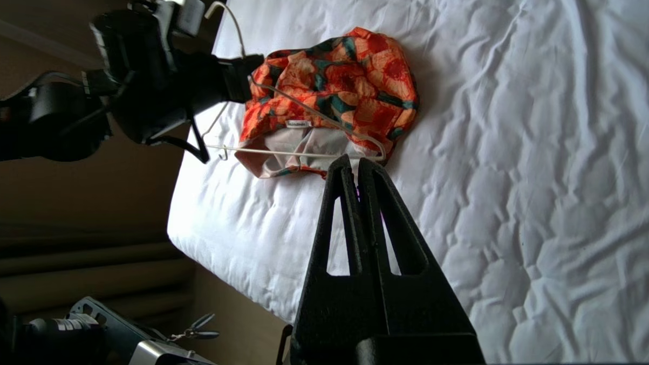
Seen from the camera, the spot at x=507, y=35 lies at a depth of 55.1 cm.
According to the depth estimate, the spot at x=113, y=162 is 149.5 cm from the camera.
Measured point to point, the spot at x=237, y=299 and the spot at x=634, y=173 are 149.1 cm apart.
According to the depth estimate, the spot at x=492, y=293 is 52.6 cm from the camera.
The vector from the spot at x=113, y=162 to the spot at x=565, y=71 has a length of 161.1 cm.
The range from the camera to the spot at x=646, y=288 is 43.2 cm.
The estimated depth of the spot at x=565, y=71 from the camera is 50.3 cm.
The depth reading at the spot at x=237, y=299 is 157.5 cm.
